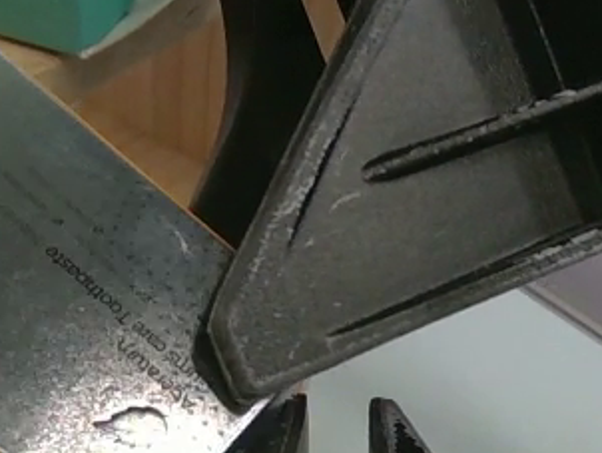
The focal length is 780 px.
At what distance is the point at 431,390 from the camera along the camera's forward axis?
0.66m

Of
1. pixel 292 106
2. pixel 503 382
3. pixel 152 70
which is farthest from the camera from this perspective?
pixel 503 382

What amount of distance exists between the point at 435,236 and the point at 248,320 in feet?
0.10

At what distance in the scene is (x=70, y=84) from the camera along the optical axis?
0.643 feet

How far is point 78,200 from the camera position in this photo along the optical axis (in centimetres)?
11.1

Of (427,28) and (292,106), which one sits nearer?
(427,28)

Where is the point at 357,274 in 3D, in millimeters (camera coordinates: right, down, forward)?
(8, 6, 104)

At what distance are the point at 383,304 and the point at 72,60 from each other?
4.87 inches

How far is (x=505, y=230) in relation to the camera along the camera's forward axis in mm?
115

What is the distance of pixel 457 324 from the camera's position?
28.59 inches

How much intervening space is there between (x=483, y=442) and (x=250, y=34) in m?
0.53

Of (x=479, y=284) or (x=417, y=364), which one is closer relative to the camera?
(x=479, y=284)

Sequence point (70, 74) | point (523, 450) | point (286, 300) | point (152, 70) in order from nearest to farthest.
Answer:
point (286, 300) < point (70, 74) < point (152, 70) < point (523, 450)

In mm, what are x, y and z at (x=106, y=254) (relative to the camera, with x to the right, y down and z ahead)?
(-28, 4, 112)

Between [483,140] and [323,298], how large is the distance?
36mm

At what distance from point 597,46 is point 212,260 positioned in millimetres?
71

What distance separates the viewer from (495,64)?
121 millimetres

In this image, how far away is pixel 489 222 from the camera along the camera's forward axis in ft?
0.38

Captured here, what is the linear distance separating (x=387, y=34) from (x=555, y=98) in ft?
0.10

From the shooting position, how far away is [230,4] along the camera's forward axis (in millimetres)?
187

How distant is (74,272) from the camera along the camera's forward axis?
109 millimetres

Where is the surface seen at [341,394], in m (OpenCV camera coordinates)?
(0.034, 0.142, 0.647)

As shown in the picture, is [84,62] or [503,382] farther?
[503,382]
